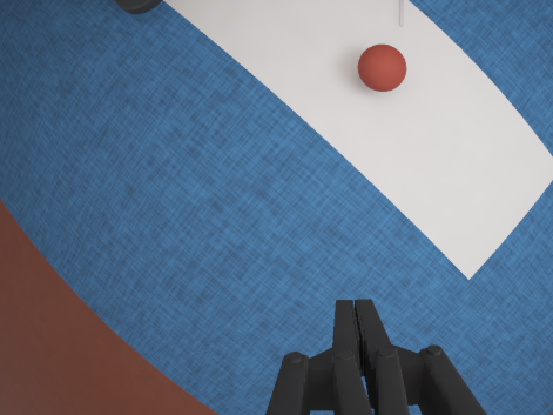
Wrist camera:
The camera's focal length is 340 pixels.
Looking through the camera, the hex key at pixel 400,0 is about 35.7 centimetres away.
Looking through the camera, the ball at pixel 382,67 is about 32.7 centimetres away.
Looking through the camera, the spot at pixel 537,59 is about 34.1 centimetres away.
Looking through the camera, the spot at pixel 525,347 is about 39.6 centimetres away.
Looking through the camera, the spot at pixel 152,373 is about 133.9 centimetres away.
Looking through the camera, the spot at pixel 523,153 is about 36.3 centimetres away.
